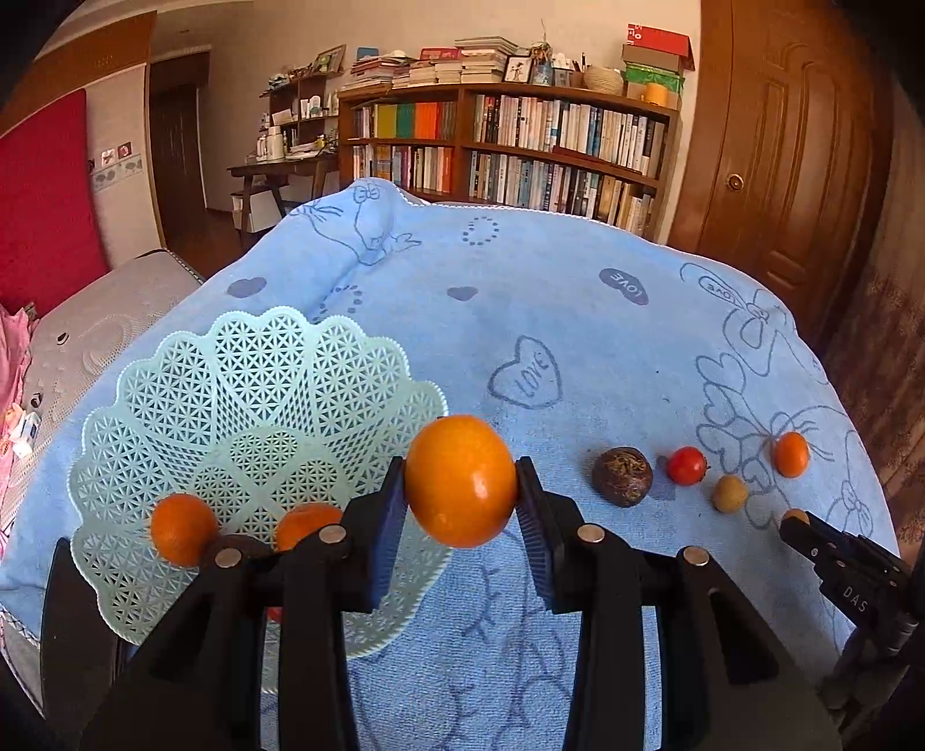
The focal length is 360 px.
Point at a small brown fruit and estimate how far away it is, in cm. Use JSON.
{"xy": [730, 494], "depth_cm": 17.6}
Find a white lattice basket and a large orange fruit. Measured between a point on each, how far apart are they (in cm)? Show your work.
White lattice basket: at (271, 413), depth ≈ 21.3 cm
Large orange fruit: at (461, 475), depth ≈ 9.9 cm
Difference in the image plane ≈ 12.6 cm
Depth difference = 21.3 - 9.9 = 11.4 cm
Total distance = √(difference in the image plane² + depth difference²) = √(12.6² + 11.4²) = 17.0 cm
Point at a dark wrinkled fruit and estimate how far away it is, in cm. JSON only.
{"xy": [621, 475], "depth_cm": 18.7}
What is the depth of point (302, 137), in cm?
179.0
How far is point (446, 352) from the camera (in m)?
0.281
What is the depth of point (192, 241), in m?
2.623
